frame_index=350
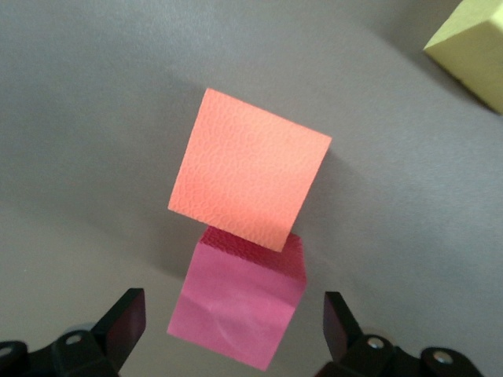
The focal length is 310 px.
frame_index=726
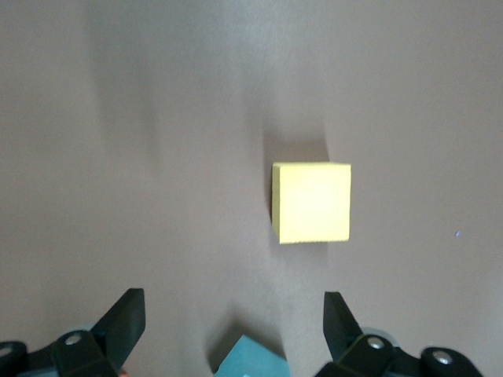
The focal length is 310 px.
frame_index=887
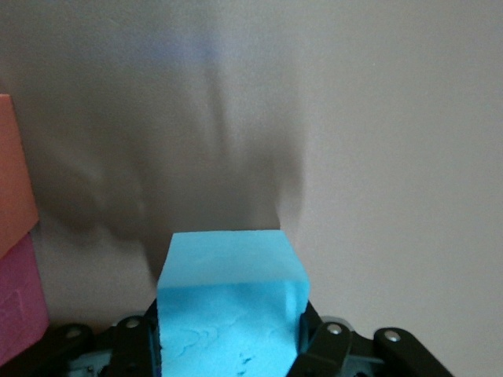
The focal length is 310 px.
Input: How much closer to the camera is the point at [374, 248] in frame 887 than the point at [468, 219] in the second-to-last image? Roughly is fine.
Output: 13 cm
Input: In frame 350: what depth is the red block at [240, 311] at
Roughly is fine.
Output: Roughly 16 cm
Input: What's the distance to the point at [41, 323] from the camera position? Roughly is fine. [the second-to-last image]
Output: Roughly 31 cm
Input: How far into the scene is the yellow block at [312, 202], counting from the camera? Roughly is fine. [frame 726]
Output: Roughly 25 cm
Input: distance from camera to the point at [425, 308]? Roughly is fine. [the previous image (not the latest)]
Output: Roughly 34 cm
